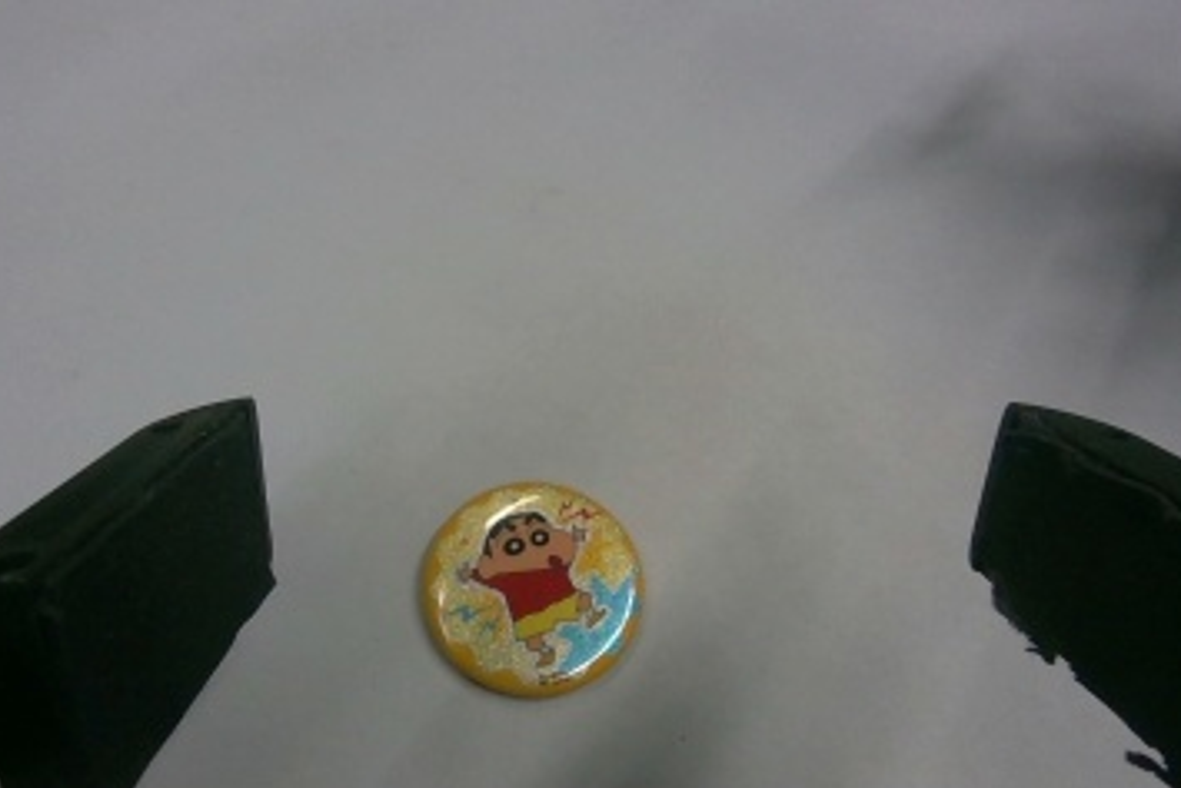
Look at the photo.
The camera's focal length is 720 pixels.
Input: Measure the width of the round badge from the image. (Unit: cm) Tell me briefly.
Output: Something like 4.4 centimeters.
